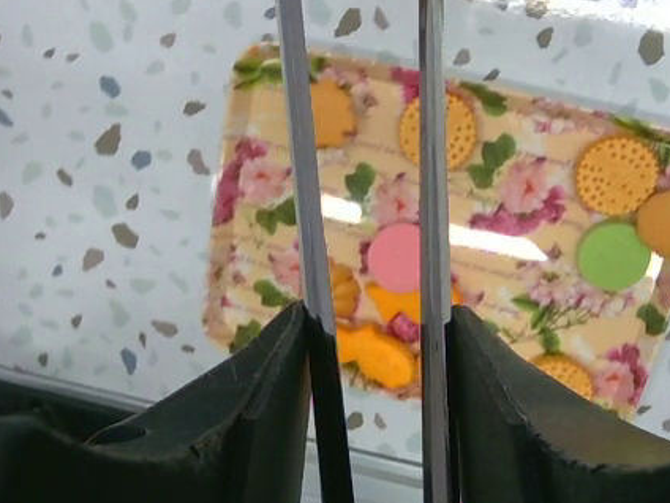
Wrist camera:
[request] Depth comparison between the spot at (508, 219) and the spot at (555, 408): which is farther?
[reply] spot at (508, 219)
[request] Depth comparison between the spot at (274, 355) and the spot at (492, 35): which is farther?
[reply] spot at (492, 35)
[request] Depth comparison between the spot at (520, 370) and the spot at (188, 163): which is farther?
[reply] spot at (188, 163)
[request] In this photo, does the spot at (587, 226) lie less than 35 inches from the point the shot was taken from? Write 1 for yes and 0 for no.
[reply] 1
